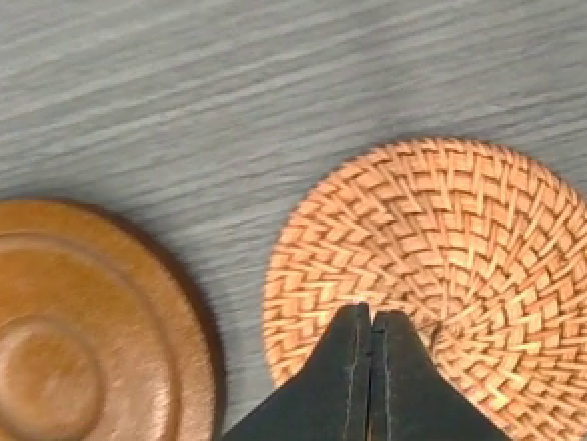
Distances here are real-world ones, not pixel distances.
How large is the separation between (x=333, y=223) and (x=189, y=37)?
66mm

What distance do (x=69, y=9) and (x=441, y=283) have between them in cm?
13.1

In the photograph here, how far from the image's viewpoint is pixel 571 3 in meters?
0.20

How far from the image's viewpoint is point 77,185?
0.24 metres

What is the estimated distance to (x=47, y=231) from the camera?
9.06 inches

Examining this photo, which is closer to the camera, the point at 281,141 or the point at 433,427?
the point at 433,427

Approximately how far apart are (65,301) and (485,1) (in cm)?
14.4

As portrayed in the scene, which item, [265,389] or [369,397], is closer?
[369,397]

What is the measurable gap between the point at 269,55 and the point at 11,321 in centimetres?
10.9

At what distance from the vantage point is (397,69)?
0.21m

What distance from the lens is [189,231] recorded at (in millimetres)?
230

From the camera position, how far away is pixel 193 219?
0.23m

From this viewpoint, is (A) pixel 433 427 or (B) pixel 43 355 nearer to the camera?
(A) pixel 433 427

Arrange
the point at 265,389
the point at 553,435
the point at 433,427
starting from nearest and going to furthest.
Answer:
the point at 433,427, the point at 553,435, the point at 265,389

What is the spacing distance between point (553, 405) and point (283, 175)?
0.10m

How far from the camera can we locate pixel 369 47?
211mm

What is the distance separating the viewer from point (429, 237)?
0.678ft

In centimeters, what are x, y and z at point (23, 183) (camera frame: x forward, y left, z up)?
(24.3, 7.9, 1.1)

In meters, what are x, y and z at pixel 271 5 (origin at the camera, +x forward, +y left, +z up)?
(0.217, 0.006, 0.059)

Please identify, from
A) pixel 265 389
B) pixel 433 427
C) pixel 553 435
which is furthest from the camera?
pixel 265 389

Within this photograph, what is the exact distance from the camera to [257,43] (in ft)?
0.72

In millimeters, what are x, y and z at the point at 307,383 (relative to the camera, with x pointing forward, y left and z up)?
(103, -2, -21)
